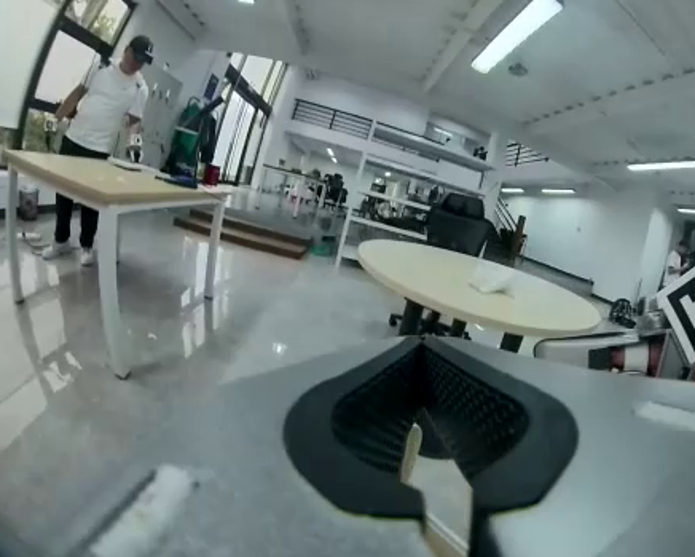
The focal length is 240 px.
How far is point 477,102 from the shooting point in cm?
268.1

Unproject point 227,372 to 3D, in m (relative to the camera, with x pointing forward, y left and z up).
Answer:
(1.176, 0.584, -0.460)

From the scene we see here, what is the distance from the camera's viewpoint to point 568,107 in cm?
174.5

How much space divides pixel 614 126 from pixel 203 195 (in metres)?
4.581

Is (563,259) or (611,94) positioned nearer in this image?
(611,94)

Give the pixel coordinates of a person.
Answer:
[102,130]

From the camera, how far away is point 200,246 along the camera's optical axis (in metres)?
2.575

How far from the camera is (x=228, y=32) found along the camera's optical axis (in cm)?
244.5

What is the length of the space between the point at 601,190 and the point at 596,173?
34.68 inches

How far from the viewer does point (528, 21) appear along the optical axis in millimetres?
721

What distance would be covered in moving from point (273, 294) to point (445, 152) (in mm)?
2670

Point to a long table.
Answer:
(110, 182)

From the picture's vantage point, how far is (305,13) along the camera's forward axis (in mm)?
1837

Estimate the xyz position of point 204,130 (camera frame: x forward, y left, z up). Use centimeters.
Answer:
(353.2, 258.5, 231.3)

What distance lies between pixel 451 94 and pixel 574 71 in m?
1.893

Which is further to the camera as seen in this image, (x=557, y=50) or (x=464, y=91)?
(x=464, y=91)

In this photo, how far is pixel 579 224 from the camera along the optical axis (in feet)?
12.333

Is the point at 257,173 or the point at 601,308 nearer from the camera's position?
the point at 601,308

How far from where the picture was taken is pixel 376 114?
3866mm
